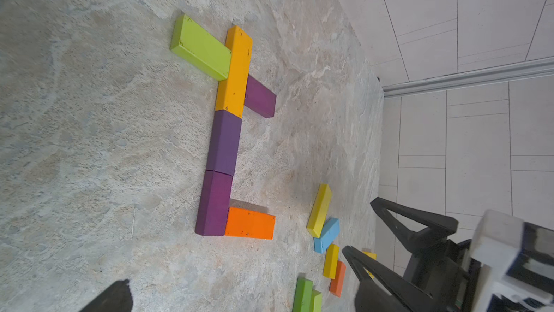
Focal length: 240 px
**Should the TCP slide left or right to align with the darker purple block at pixel (222, 154)? Use a full sentence.**
To bring the tool in line with the darker purple block at pixel (222, 154), nudge it left.

**Depth of the yellow block at pixel (239, 42) from the viewer? Use a full sentence.**
As far as I can tell, the yellow block at pixel (239, 42) is 25.7 centimetres from the camera.

**Is the yellow-orange block at pixel (333, 250) less than 26 centimetres from where the fingers end? (yes/no)**
No

